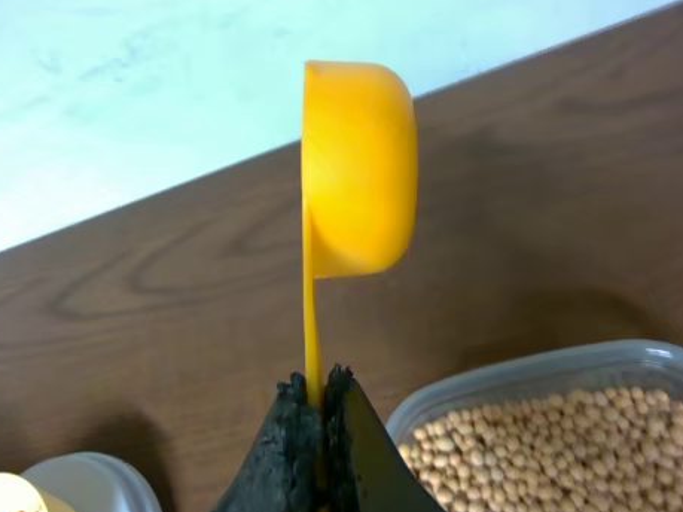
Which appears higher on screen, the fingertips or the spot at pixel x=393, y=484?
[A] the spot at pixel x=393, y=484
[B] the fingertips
B
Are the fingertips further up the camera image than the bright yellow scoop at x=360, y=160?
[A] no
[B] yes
A
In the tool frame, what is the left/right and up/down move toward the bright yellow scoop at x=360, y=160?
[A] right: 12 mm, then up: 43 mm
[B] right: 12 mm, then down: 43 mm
A
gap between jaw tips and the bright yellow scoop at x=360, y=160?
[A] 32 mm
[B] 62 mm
B
